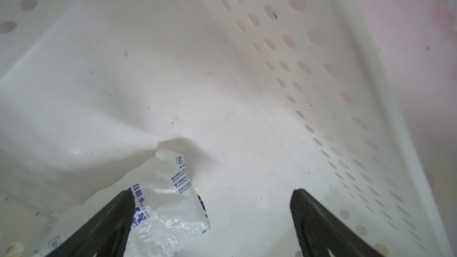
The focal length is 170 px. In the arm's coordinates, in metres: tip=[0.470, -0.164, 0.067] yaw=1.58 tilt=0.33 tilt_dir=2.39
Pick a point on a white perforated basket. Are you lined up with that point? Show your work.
White perforated basket: pixel (214, 59)
Going straight down, the gripper lands at: (199, 154)
Error right in the image ≈ 0.012 m
Error up in the image ≈ 0.073 m
Image right, in the arm's axes = (cos(yaw), sin(yaw)) = (cos(1.58), sin(1.58)) = (-0.009, 1.000)
Image up, in the arm's axes = (-sin(yaw), cos(yaw)) = (-1.000, -0.009)
Move = error right × image right + error up × image up = 0.012 × (-0.009, 1.000) + 0.073 × (-1.000, -0.009) = (-0.073, 0.011) m
Goal = tip + move = (0.470, -0.164) + (-0.073, 0.011) = (0.397, -0.153) m
Length of the move = √((-0.073)² + 0.011²) = 0.074 m
Lined up (within 0.02 m)? 0.074 ≥ 0.02, so no
